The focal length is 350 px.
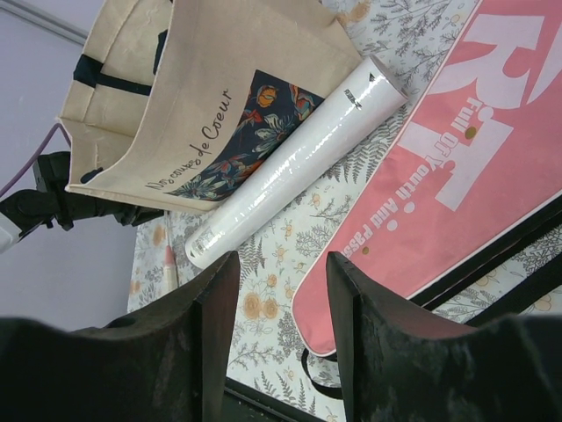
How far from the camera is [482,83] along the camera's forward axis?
308 millimetres

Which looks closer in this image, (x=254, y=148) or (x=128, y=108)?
(x=254, y=148)

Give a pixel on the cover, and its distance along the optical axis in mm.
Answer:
(457, 176), 312 mm

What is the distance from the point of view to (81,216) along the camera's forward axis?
0.609 meters

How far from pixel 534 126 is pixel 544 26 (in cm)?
8.6

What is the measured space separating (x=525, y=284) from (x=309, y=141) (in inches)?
10.09

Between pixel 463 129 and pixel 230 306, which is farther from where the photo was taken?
pixel 463 129

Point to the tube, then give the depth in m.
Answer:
[294, 163], 0.424 m

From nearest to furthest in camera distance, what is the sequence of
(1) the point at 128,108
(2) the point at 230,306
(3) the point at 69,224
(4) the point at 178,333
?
(4) the point at 178,333, (2) the point at 230,306, (1) the point at 128,108, (3) the point at 69,224

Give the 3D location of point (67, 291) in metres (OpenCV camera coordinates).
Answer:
(-0.508, 0.179, 0.795)

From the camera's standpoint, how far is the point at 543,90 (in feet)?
0.901

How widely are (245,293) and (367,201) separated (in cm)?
25.6

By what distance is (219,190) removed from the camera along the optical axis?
1.625ft

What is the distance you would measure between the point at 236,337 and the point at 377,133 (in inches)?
14.27

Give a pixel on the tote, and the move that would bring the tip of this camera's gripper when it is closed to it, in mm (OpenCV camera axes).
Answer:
(176,105), offset (-96, -118, 161)

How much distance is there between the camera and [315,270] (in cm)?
41.5

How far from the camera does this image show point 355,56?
408mm

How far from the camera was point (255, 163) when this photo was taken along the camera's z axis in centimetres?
46.0

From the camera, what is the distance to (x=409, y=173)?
35.3 cm

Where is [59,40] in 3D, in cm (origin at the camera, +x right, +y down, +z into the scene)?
(-53.6, -41.6, 80.9)
